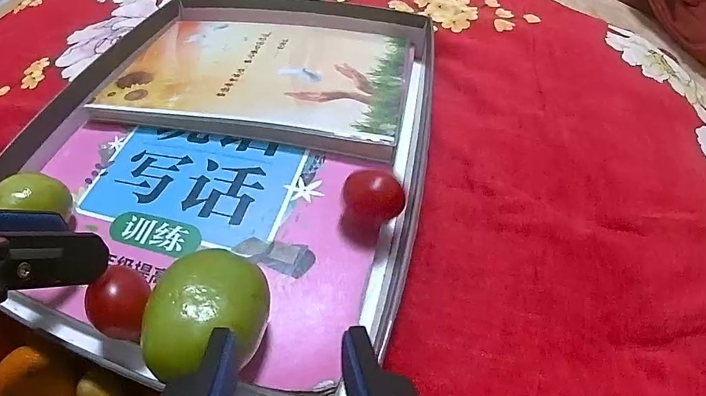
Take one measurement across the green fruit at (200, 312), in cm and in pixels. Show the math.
True size ≈ 4.6 cm
Endpoints: (142, 323), (269, 299)
Size in the image = √((269 - 142)² + (323 - 299)²) = 129 px
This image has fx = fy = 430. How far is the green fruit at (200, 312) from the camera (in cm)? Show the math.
Distance from the camera = focal length × true size / size in the image = 430 × 4.6 / 129 = 15.3 cm
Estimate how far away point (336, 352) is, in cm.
16.4
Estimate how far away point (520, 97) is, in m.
0.25
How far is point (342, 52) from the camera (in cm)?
29.2
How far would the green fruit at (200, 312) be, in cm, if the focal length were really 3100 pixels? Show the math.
Distance from the camera = focal length × true size / size in the image = 3100 × 4.6 / 129 = 110.5 cm
